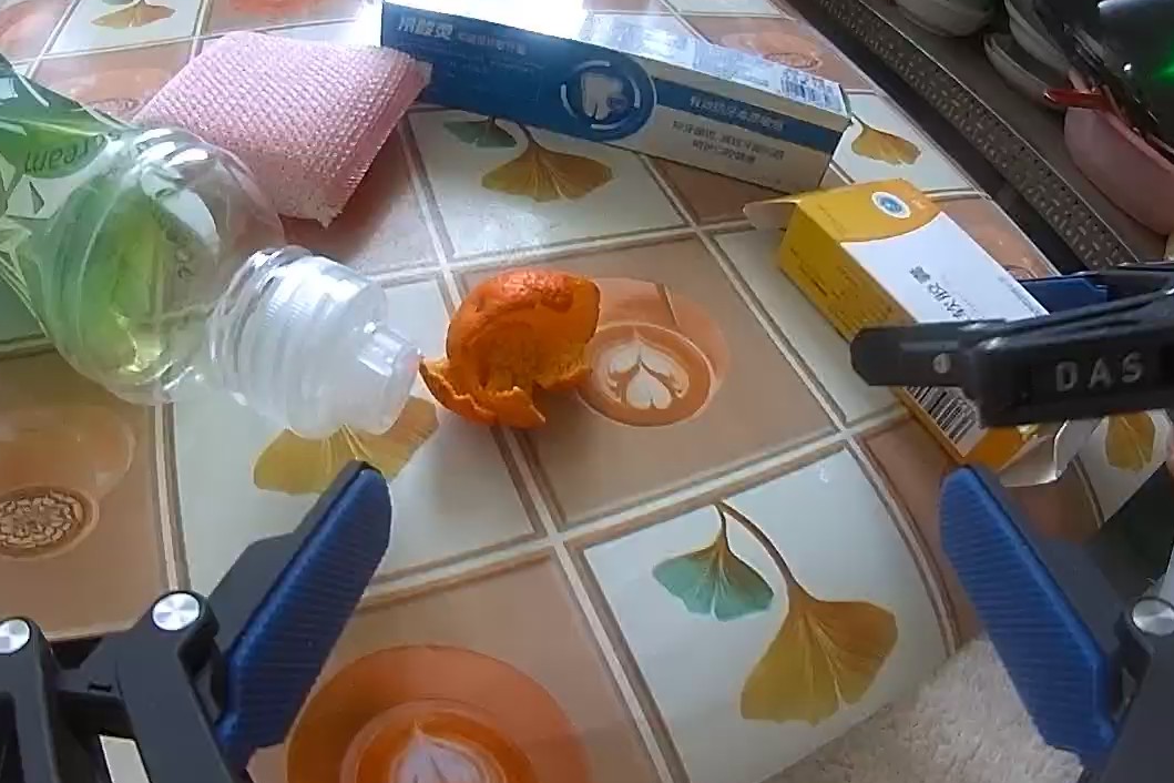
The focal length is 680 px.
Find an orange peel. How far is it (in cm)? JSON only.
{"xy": [519, 344], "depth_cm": 17.7}
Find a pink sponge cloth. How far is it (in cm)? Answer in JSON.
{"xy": [292, 117], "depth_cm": 20.0}
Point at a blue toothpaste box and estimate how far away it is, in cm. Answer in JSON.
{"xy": [624, 89], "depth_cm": 26.6}
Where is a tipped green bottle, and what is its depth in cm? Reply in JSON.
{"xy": [92, 233], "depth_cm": 11.0}
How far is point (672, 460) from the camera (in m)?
0.188
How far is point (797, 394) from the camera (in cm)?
21.7
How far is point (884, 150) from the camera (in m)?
0.355
